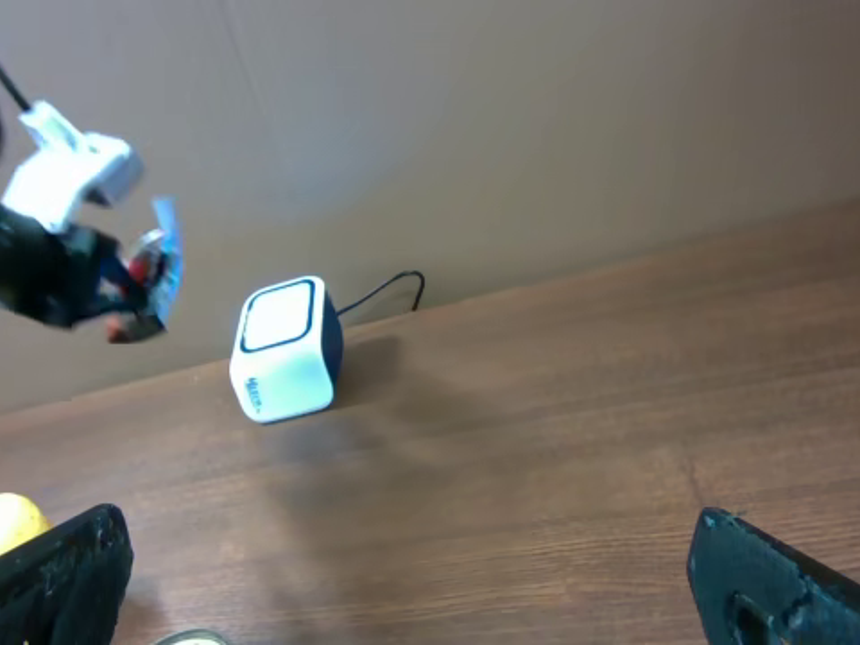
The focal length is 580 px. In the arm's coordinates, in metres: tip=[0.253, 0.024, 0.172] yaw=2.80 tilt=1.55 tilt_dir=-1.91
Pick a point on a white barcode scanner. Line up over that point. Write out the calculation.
White barcode scanner: at (291, 334)
Spot straight below the gripper: below the picture
Gap right in the picture ≈ -0.153 m
Gap up in the picture ≈ 0.390 m
Picture right, in the arm's axes = (cos(yaw), sin(yaw)) = (cos(2.80), sin(2.80)) = (-0.942, 0.335)
Picture up, in the arm's axes = (-sin(yaw), cos(yaw)) = (-0.335, -0.942)
Move = gap right × picture right + gap up × picture up = -0.153 × (-0.942, 0.335) + 0.390 × (-0.335, -0.942) = (0.013, -0.419) m
Goal = tip + move = (0.253, 0.024) + (0.013, -0.419) = (0.266, -0.395) m
Distance to move = √(0.013² + (-0.419)²) = 0.419 m
Lined up already (within 0.02 m)? 0.419 ≥ 0.02, so no
